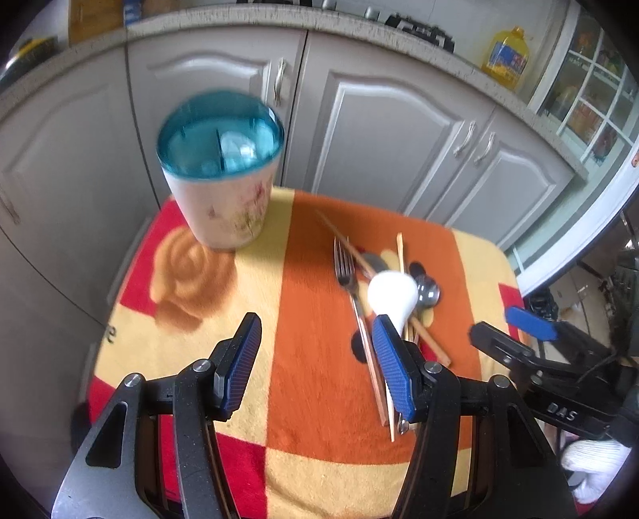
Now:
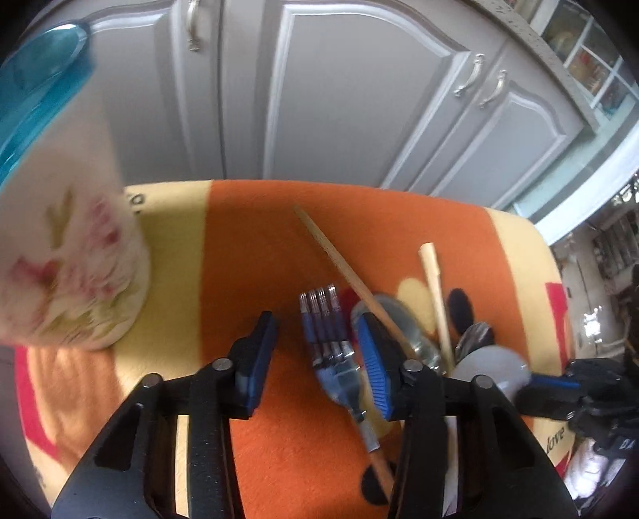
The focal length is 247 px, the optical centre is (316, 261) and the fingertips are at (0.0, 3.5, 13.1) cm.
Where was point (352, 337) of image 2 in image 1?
[354, 267]
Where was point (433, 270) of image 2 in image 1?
[402, 247]
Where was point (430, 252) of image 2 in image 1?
[400, 238]
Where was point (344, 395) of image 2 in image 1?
[347, 287]
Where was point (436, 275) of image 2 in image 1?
[403, 250]
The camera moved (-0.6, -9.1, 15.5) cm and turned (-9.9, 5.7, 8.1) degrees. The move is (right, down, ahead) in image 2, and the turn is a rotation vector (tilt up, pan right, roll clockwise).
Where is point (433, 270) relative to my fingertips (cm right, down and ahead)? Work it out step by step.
Match in image 1: (402, 247)
Lens distortion: small
Without the rotation = (402, 247) rotated by (9.9, -5.7, -8.1) degrees = (372, 194)
Shift in y = 194 − 270 = -76 px
Pixels from centre = 194 − 261 = -67 px
Depth = (focal length × move down − pixels from centre × move ahead) / shift = (247 × (-9.1) − (-67) × 15.5) / (-76) = (-2247.7 − (-1038.5)) / (-76) = -1209.2 / (-76) = 15.9 cm
Right of the camera ≈ 8.3 cm
Down from the camera ≈ 0.7 cm
From the fingertips = (right, down, depth) − fingertips = (8.3, 0.7, 15.9) − (0.0, 3.5, 13.1) = (8.3, -2.8, 2.8) cm
Between the fingers? no
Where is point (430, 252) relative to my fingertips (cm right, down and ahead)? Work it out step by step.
Match in image 1: (400, 238)
Lens distortion: small
Without the rotation = (400, 238) rotated by (9.9, -5.7, -8.1) degrees = (369, 185)
Shift in y = 185 − 252 = -67 px
Pixels from centre = 185 − 261 = -76 px
Depth = (focal length × move down − pixels from centre × move ahead) / shift = (247 × (-9.1) − (-76) × 15.5) / (-67) = (-2247.7 − (-1178)) / (-67) = -1069.7 / (-67) = 16.0 cm
Right of the camera ≈ 8.0 cm
Down from the camera ≈ -0.6 cm
From the fingertips = (right, down, depth) − fingertips = (8.0, -0.6, 16.0) − (0.0, 3.5, 13.1) = (8.0, -4.1, 2.9) cm
Between the fingers? no
